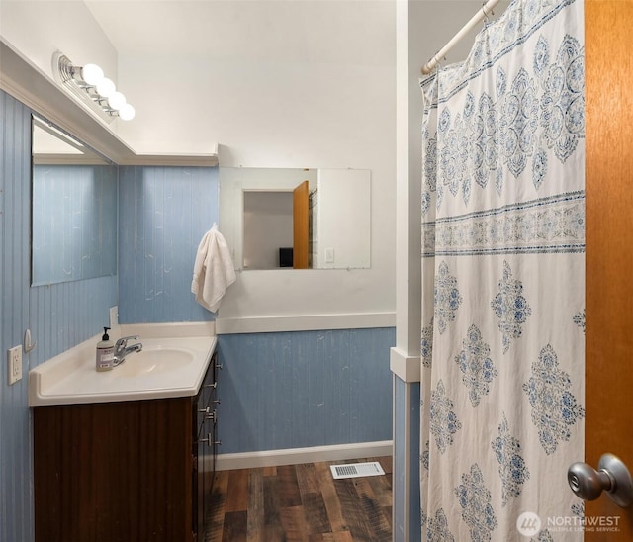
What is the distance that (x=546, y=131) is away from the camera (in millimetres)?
798

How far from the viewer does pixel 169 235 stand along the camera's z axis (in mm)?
2260

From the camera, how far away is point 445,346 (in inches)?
44.9

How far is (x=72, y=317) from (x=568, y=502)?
74.9 inches

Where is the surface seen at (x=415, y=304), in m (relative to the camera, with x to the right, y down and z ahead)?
(0.39, 0.13, 1.40)

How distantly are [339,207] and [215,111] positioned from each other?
1018mm

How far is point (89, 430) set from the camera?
1.35m

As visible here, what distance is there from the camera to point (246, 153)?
236cm

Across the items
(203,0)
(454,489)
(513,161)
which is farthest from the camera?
(203,0)

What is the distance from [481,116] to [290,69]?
176 centimetres

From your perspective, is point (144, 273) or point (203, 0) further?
point (144, 273)

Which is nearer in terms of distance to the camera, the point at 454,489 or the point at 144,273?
the point at 454,489

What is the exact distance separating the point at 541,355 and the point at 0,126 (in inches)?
66.7

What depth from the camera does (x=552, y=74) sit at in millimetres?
783

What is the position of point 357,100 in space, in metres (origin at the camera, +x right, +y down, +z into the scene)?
(0.28, -1.17, 2.46)

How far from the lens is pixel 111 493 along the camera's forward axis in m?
1.35

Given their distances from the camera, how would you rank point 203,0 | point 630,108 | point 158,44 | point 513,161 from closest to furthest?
point 630,108
point 513,161
point 203,0
point 158,44

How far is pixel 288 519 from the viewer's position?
6.21 ft

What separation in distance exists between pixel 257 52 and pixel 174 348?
1.88 metres

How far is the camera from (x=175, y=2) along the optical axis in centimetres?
181

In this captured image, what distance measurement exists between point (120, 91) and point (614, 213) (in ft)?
8.46

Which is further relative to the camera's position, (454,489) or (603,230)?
(454,489)

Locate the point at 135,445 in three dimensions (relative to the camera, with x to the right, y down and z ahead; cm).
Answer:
(-69, 66, 136)
